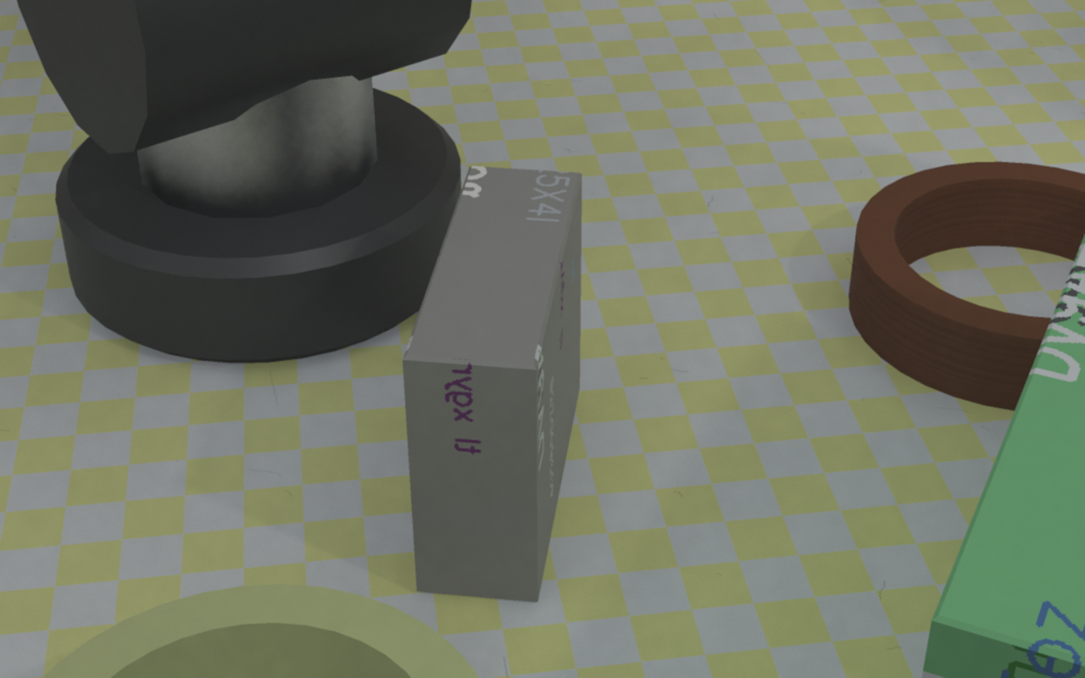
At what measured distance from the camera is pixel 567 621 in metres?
0.398

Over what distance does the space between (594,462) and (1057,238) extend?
0.177m

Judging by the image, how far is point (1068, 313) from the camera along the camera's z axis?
0.329 metres

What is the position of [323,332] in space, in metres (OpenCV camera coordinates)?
(-0.061, -0.002, 0.479)

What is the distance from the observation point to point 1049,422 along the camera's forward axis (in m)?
0.301

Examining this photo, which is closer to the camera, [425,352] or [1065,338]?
[1065,338]

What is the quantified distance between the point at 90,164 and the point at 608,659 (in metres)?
0.228

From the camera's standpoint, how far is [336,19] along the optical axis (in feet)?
1.475

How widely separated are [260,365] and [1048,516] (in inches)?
10.27

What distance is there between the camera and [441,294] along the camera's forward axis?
38.7cm

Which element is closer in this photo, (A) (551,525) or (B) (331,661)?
(B) (331,661)

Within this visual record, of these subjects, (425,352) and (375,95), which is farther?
(375,95)

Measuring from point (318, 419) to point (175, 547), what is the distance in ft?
0.196

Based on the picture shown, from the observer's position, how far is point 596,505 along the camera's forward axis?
0.432 meters

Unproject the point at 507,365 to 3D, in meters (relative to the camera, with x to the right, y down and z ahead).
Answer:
(-0.007, 0.006, 0.365)

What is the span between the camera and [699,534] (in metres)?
0.423

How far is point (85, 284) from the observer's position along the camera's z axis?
491 mm
